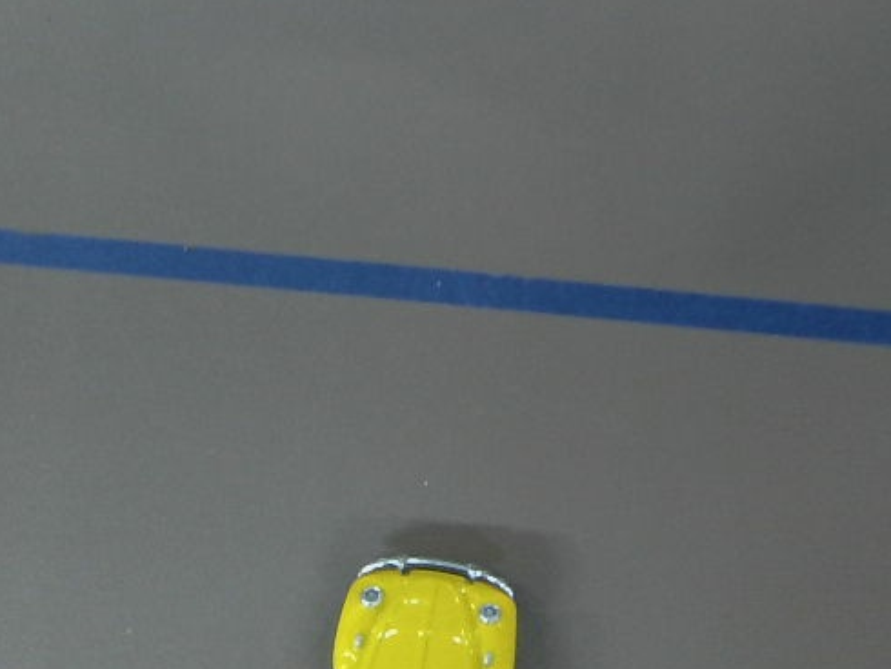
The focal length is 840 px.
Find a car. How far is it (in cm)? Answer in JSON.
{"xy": [420, 617], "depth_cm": 22.2}
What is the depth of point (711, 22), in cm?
24.3
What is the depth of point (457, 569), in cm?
23.5
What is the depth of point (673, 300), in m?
0.242
